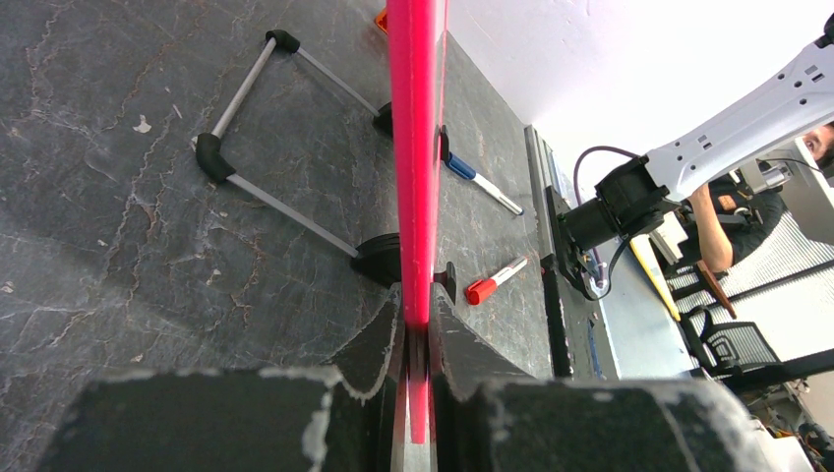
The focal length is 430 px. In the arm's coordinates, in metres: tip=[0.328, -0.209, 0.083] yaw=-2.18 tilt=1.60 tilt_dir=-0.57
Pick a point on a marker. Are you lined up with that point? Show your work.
Marker: pixel (482, 289)
Where the gripper would land if lowered straight down: (296, 365)
Offset right in the image ≈ 0.143 m
Offset up in the image ≈ 0.111 m
Image right, in the arm's axes = (cos(yaw), sin(yaw)) = (cos(-2.18), sin(-2.18)) = (-0.572, -0.820)
Image up, in the arm's axes = (-sin(yaw), cos(yaw)) = (0.820, -0.572)
Move = offset right × image right + offset up × image up = 0.143 × (-0.572, -0.820) + 0.111 × (0.820, -0.572) = (0.009, -0.181) m
Target = tip + move = (0.328, -0.209) + (0.009, -0.181) = (0.337, -0.390) m
Length of the move = √(0.009² + (-0.181)²) = 0.181 m
Lined up (within 0.02 m)? 0.181 ≥ 0.02, so no
